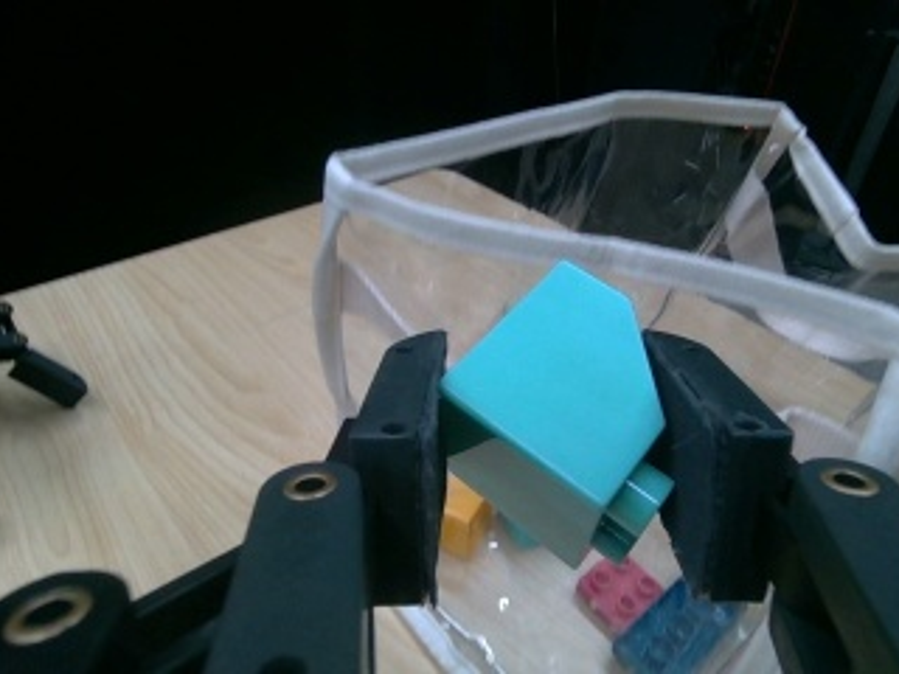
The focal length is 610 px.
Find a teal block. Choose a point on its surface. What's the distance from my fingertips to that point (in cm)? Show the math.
Where the fingertips would meet: at (541, 373), depth ≈ 11.2 cm
Teal block: at (549, 402), depth ≈ 9.1 cm
Ahead = object depth - fingertip depth = 9.1 - 11.2 = -2.1 cm
Right of the fingertips ≈ -0.1 cm
Down from the fingertips ≈ 0.3 cm
Distance = sqrt(ahead^2 + right^2 + down^2) = sqrt((-2.1)^2 + (-0.1)^2 + 0.3^2) = 2.1 cm
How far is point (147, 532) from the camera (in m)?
0.32
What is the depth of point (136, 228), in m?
1.25
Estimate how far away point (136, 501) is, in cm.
33.0
